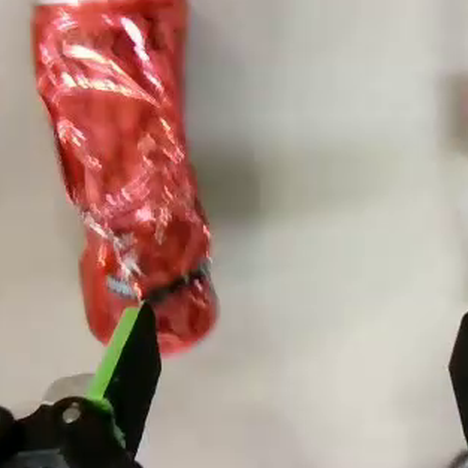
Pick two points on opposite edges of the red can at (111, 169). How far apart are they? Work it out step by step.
Actual span ≈ 3.9 cm
Opposite edges: (63, 174), (188, 162)
Apparent span = √((188 - 63)² + (174 - 162)²) = 126 px
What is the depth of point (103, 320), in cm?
18.3
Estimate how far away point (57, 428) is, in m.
0.09
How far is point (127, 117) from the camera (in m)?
0.15
